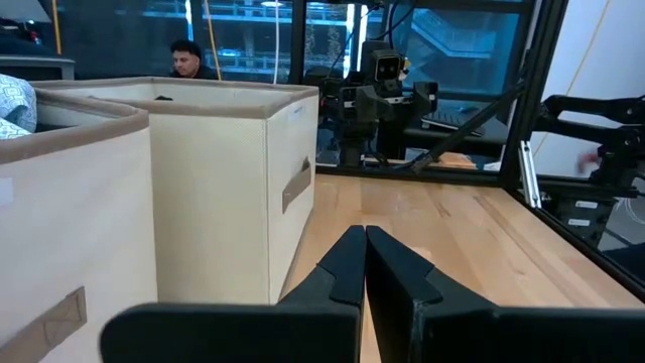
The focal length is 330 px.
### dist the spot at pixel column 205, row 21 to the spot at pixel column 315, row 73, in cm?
170.6 cm

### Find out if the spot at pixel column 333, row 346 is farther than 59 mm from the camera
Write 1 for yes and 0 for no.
0

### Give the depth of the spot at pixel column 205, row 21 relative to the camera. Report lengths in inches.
91.0 in

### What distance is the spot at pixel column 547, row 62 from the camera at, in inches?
25.1 in

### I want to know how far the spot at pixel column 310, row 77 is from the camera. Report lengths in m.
1.035 m

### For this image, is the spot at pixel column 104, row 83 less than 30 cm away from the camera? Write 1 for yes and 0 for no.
0

